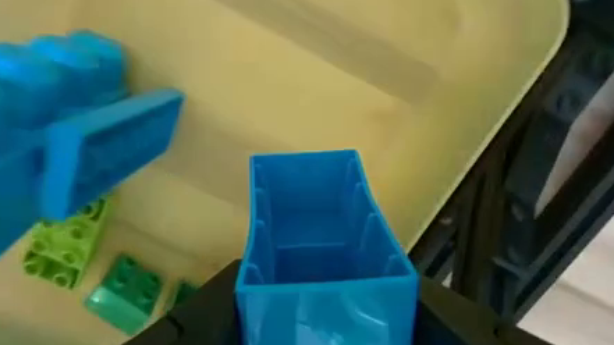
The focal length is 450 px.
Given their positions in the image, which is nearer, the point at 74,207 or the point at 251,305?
the point at 251,305

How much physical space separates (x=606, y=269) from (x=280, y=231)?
24.1 cm

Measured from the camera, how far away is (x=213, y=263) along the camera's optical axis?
26.2 centimetres

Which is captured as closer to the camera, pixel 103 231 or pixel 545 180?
pixel 545 180

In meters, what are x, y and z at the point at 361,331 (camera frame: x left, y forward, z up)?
(-0.010, 0.080, -0.028)

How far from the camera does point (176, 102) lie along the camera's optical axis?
0.706 ft

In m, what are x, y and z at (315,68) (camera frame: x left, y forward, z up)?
(-0.004, 0.227, 0.050)

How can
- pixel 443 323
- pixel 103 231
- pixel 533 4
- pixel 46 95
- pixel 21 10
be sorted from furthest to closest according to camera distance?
pixel 103 231, pixel 21 10, pixel 533 4, pixel 46 95, pixel 443 323

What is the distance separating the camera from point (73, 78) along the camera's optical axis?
0.16 metres

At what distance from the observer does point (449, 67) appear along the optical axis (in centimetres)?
23.0

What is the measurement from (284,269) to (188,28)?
0.14m

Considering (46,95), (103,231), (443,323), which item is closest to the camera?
(443,323)

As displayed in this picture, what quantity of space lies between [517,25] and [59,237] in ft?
0.82

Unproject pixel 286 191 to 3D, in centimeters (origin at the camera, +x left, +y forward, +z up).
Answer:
(0.6, 13.0, -0.6)

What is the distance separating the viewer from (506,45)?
228mm

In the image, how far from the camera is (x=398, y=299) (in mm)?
79

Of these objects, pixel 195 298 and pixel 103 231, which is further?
pixel 103 231

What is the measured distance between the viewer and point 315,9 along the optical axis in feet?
0.71

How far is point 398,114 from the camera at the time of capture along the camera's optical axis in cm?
23.7

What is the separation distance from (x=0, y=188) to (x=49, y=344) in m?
0.17

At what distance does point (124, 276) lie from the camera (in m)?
0.24

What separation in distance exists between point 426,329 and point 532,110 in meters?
0.17
